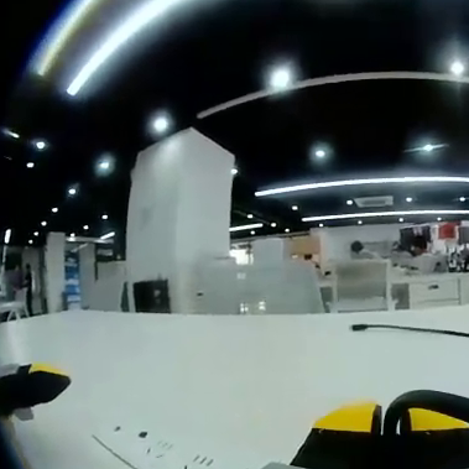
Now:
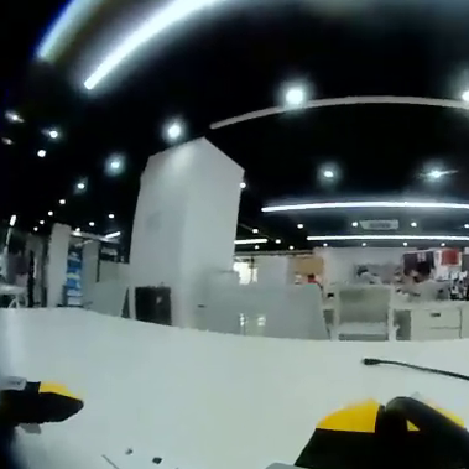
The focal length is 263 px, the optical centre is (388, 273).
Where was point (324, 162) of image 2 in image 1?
[315, 142]
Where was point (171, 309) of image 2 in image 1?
[169, 300]
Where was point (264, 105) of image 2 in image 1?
[250, 90]
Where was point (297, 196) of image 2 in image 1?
[290, 178]
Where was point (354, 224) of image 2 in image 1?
[349, 202]
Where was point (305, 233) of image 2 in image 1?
[300, 214]
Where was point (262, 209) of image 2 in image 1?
[256, 194]
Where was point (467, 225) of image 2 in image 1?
[462, 199]
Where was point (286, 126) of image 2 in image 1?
[274, 109]
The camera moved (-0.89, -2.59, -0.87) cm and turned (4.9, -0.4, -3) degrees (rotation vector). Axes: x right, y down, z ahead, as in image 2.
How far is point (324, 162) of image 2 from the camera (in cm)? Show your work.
Match in image 1: (315, 142)
Lens distortion: too large to triangulate
Estimated depth ≈ 372.8 cm
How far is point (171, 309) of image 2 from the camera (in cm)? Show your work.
Match in image 1: (169, 300)
Lens distortion: too large to triangulate
Estimated depth ≈ 186.7 cm
